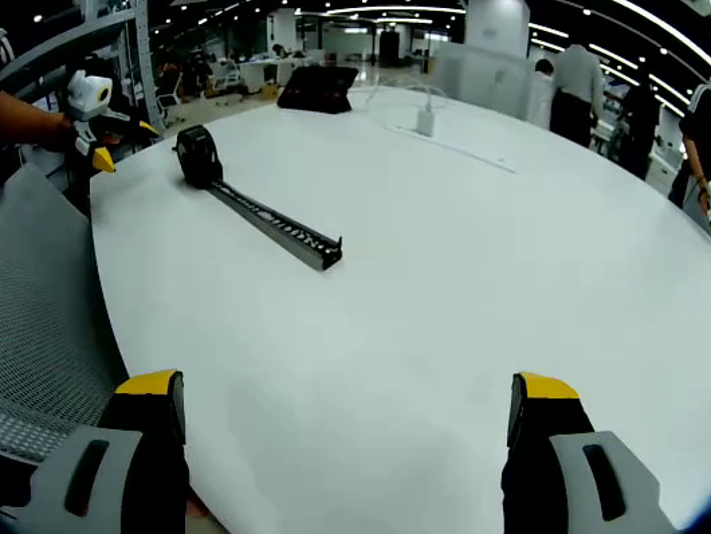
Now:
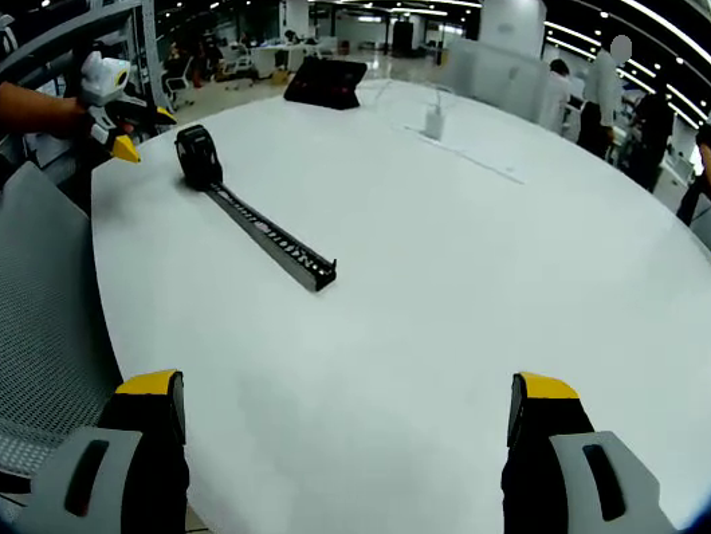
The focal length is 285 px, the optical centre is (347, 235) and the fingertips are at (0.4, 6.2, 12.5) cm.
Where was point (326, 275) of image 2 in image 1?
[333, 254]
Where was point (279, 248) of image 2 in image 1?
[284, 233]
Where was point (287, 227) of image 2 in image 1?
[290, 215]
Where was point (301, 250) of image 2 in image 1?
[305, 233]
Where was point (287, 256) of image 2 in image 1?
[293, 240]
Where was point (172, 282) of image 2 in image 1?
[175, 272]
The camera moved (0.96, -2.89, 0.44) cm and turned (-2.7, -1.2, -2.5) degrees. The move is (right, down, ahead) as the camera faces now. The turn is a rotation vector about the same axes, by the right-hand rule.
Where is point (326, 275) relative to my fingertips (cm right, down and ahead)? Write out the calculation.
Match in image 1: (333, 254)
Lens distortion: small
Corrected for the turn = (333, 254) rotated by (2.7, 1.2, 2.5) degrees = (338, 240)
Disparity in y = 240 − 275 = -35 px
Pixels from centre = 240 − 235 = 5 px
Depth = (focal length × move down − pixels from centre × move ahead) / disparity = (285 × (-2.89) − 5 × 0.44) / (-35) = (-823.65 − 2.2) / (-35) = -825.85 / (-35) = 23.6 cm
Right of the camera = (x − centre x) × depth / focal length = (326 − 347) × 23.6 / 285 = -1.7 cm
Down from the camera = (y − centre y) × depth / focal length = (275 − 235) × 23.6 / 285 = 3.3 cm
Offset = (right, down, depth) − fingertips = (-1.7, 3.3, 23.6) − (0.4, 6.2, 12.5) = (-2.1, -2.9, 11.1) cm
Is that point where the fingertips would close? no
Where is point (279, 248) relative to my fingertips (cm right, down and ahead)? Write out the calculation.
Match in image 1: (284, 233)
Lens distortion: small
Corrected for the turn = (284, 233) rotated by (2.7, 1.2, 2.5) degrees = (291, 217)
Disparity in y = 217 − 248 = -31 px
Pixels from centre = 217 − 235 = -18 px
Depth = (focal length × move down − pixels from centre × move ahead) / disparity = (285 × (-2.89) − (-18) × 0.44) / (-31) = (-823.65 − (-7.92)) / (-31) = -815.73 / (-31) = 26.3 cm
Right of the camera ≈ -6.4 cm
Down from the camera ≈ 1.3 cm
Offset = (right, down, depth) − fingertips = (-6.4, 1.3, 26.3) − (0.4, 6.2, 12.5) = (-6.8, -4.9, 13.8) cm
Is that point where the fingertips would close? no
